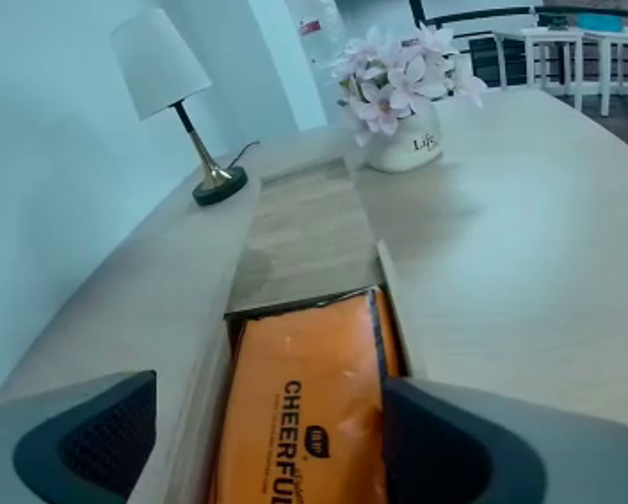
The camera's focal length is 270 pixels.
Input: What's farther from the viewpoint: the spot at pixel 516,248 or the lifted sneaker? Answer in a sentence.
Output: I don't see the lifted sneaker anywhere in the frame.
Input: how far apart the spot at pixel 474,326 and the spot at pixel 454,353
Tell me briefly.
Output: Just about 0.028 m.
Input: How far does the orange tissue pack lie from the point of view of this shot? Tell me briefly.
Output: It's 0.086 m away.
